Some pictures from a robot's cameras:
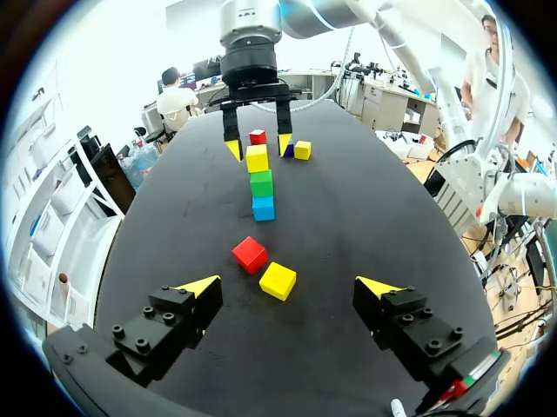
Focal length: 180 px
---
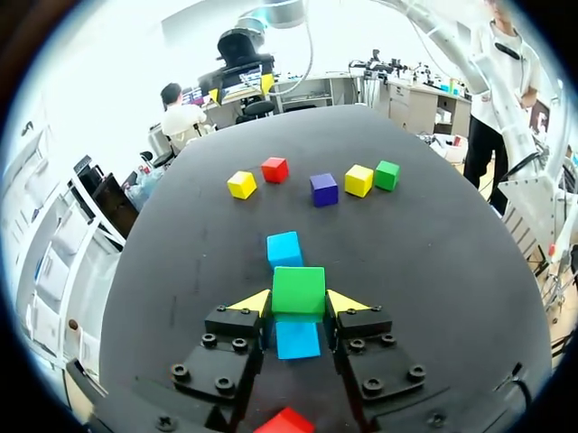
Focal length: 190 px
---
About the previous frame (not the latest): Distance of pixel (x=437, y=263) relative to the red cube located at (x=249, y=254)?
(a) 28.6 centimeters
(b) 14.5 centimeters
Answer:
a
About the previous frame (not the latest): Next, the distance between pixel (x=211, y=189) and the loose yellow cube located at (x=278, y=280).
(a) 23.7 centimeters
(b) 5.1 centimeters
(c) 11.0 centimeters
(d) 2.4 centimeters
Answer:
a
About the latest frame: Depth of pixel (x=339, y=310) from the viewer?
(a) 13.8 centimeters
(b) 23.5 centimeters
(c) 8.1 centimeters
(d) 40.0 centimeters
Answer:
c
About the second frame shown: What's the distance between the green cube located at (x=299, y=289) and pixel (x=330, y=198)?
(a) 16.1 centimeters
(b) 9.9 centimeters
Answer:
a
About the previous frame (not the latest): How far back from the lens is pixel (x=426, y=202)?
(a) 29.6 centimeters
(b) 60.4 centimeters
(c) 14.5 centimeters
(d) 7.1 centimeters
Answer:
a
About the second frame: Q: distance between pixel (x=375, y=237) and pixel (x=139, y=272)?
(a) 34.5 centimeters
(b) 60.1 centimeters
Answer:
a
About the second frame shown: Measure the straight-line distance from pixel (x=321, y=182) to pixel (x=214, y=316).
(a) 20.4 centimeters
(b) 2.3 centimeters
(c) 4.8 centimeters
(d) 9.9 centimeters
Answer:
a
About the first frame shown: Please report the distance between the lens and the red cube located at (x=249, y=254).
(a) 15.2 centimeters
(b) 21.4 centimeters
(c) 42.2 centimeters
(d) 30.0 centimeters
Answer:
b
